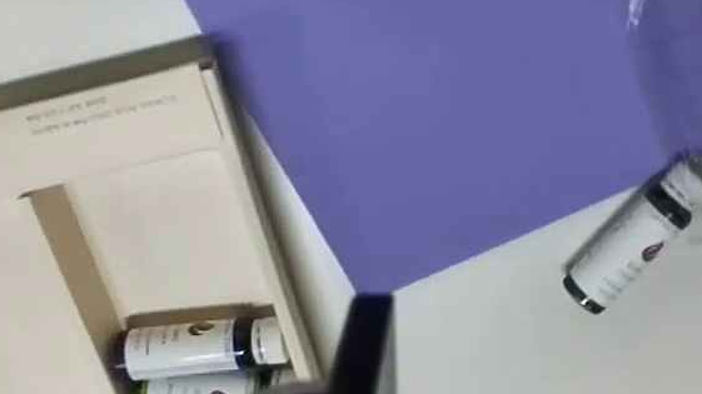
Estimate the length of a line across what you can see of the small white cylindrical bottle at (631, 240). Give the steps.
Physical size ≈ 7.9 cm
Edge pixels: (573, 299), (697, 175)
Apparent size = √((697 − 573)² + (299 − 175)²) = 175 px
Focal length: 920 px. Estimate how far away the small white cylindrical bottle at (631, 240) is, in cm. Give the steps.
Distance from the camera = focal length × physical size / apparent size = 920 × 7.9 / 175 = 41.5 cm
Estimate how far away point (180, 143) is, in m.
0.380
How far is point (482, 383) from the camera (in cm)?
45.9
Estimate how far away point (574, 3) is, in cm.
39.1
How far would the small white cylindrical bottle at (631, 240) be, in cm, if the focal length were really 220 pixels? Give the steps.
Distance from the camera = focal length × physical size / apparent size = 220 × 7.9 / 175 = 9.9 cm
